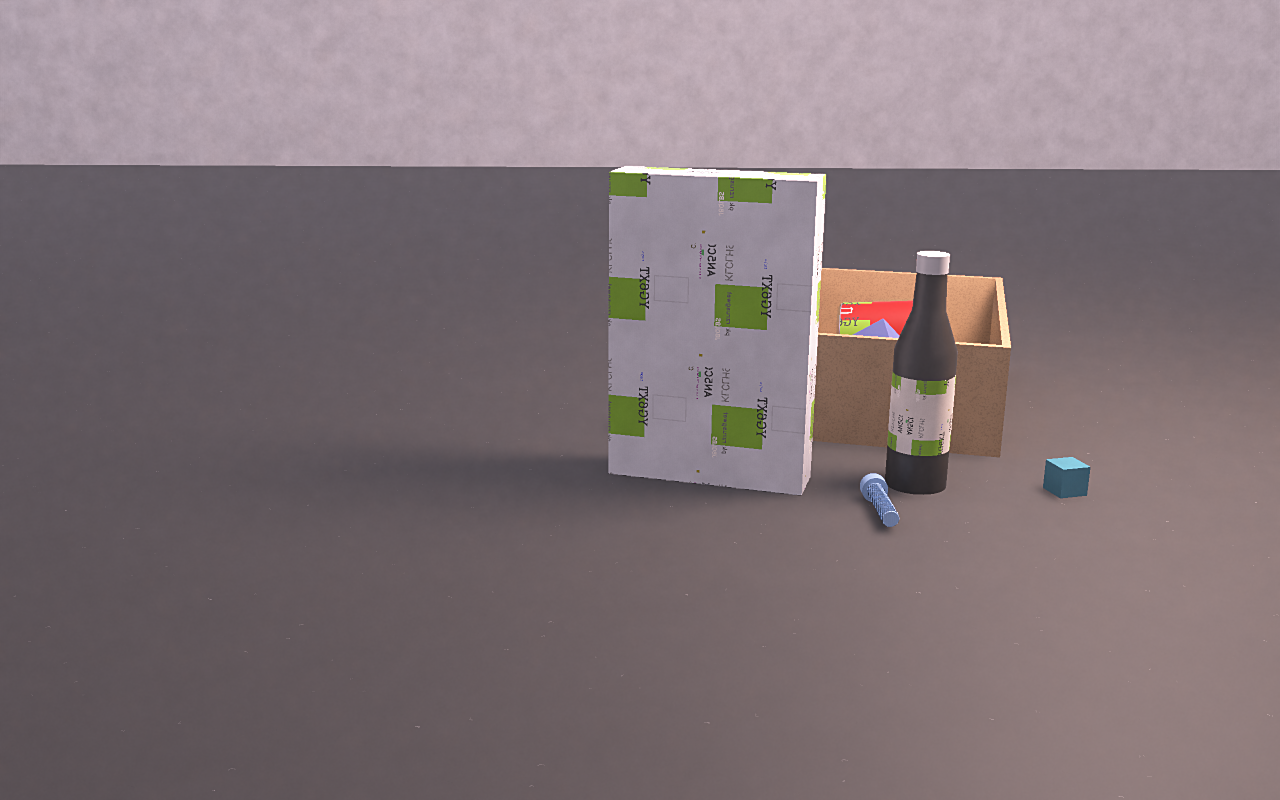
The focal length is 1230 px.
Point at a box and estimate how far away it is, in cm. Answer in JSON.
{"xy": [714, 325], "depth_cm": 116.4}
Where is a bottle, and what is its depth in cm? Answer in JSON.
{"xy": [923, 386], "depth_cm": 116.1}
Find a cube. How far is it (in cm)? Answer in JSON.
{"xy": [1066, 477], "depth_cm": 118.1}
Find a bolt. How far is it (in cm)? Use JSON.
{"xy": [879, 498], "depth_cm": 113.1}
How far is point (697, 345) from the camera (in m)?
1.175
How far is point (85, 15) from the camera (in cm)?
370.0
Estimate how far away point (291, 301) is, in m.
1.991
